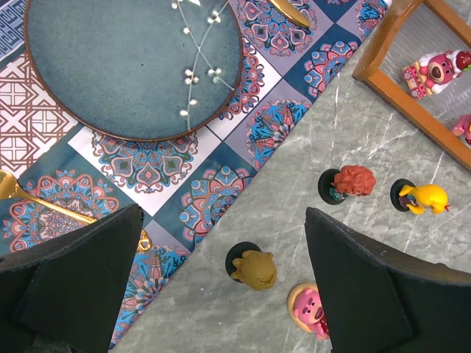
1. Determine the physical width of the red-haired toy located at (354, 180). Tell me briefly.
Probably around 0.034 m.
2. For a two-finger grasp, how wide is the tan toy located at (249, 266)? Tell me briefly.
Somewhere near 0.038 m.
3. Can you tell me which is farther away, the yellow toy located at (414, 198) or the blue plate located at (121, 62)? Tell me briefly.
The more distant is the yellow toy.
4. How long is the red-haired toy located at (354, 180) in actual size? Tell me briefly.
I'd guess 0.068 m.
